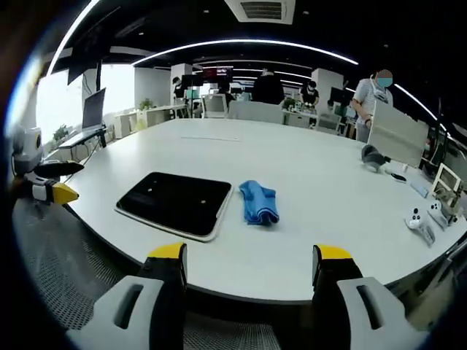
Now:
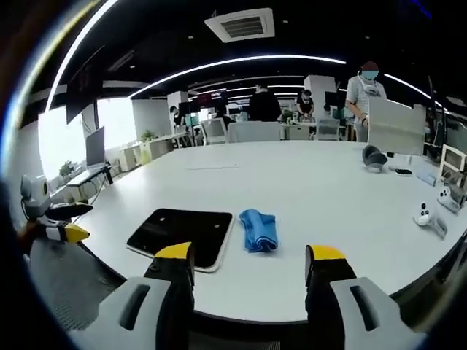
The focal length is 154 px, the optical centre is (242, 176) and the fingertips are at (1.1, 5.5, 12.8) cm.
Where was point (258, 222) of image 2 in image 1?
[259, 194]
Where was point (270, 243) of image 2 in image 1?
[272, 215]
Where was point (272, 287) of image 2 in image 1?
[272, 263]
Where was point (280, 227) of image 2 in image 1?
[279, 204]
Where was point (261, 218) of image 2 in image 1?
[263, 191]
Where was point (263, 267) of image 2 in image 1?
[261, 242]
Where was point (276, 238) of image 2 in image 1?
[277, 213]
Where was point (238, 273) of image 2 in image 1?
[236, 245]
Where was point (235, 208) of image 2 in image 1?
[234, 179]
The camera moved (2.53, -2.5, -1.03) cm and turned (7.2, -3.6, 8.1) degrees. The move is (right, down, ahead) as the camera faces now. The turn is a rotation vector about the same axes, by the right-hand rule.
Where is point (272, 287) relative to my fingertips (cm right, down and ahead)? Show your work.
Same point in image 1: (272, 263)
Lens distortion: noticeable, but triangulation still works here
Without the rotation = (272, 263) rotated by (-7.2, 3.6, -8.1) degrees = (300, 286)
Parallax in x = 300 − 272 = 28 px
Pixels from centre = 300 − 242 = 58 px
Depth = (focal length × move right − pixels from centre × move ahead) ÷ parallax = (154 × 2.53 − 58 × (-1.03)) ÷ 28 = (389.62 − (-59.74)) ÷ 28 = 449.36 ÷ 28 = 16.0 cm
Right of the camera ≈ 3.9 cm
Down from the camera ≈ 14.5 cm
From the fingertips = (right, down, depth) − fingertips = (3.9, 14.5, 16.0) − (1.1, 5.5, 12.8) = (2.8, 9.0, 3.2) cm
Between the fingers? no
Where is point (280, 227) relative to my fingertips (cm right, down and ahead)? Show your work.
Same point in image 1: (279, 204)
Lens distortion: too large to triangulate
Depth ≈ 28.9 cm
Right of the camera ≈ 7.6 cm
Down from the camera ≈ 10.2 cm
From the fingertips = (right, down, depth) − fingertips = (7.6, 10.2, 28.9) − (1.1, 5.5, 12.8) = (6.5, 4.7, 16.1) cm
Between the fingers? no
